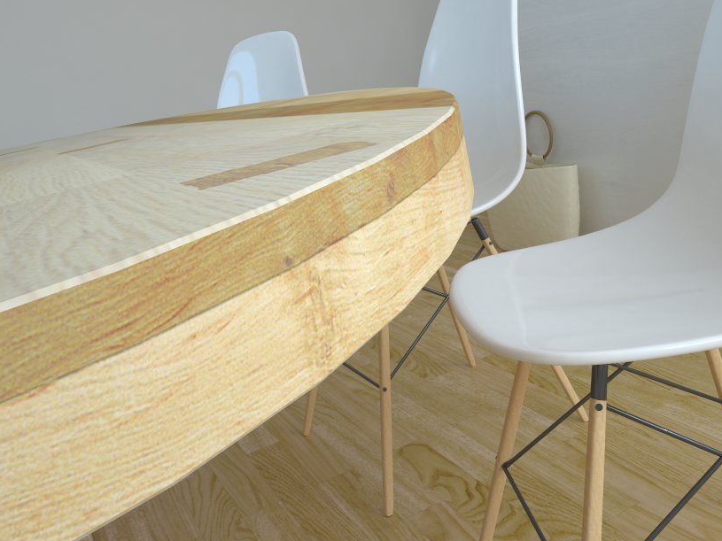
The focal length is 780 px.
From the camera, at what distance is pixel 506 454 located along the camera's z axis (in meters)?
1.08

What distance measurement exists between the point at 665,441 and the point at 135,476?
1.37m

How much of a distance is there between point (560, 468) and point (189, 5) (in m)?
3.82

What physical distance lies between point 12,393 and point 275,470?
1485 mm

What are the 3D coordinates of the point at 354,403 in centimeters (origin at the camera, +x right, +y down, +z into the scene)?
(-1, 31, 186)

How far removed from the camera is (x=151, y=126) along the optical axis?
1.43 meters

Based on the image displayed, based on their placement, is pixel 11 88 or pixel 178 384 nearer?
pixel 178 384

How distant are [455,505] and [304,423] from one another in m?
0.47

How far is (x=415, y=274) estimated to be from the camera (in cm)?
35

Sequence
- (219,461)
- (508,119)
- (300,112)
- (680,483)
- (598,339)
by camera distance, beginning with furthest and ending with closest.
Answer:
(219,461), (508,119), (680,483), (300,112), (598,339)

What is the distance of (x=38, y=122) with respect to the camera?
423 cm

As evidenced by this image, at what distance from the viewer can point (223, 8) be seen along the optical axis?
4.53 m

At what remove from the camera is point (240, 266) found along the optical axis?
0.25 metres

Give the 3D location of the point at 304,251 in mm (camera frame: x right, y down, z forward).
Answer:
(-20, -7, 276)

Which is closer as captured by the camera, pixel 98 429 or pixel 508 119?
pixel 98 429

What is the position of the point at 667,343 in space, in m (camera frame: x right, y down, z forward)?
(0.27, 0.06, 0.69)

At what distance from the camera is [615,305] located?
0.88m

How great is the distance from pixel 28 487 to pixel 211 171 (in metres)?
0.23

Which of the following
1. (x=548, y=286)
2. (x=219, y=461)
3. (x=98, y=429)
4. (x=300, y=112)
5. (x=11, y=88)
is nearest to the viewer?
(x=98, y=429)

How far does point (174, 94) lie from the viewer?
14.8 ft

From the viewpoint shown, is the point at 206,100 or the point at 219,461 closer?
the point at 219,461

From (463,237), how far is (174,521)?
187 centimetres

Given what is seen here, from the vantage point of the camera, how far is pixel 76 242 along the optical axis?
0.27 m
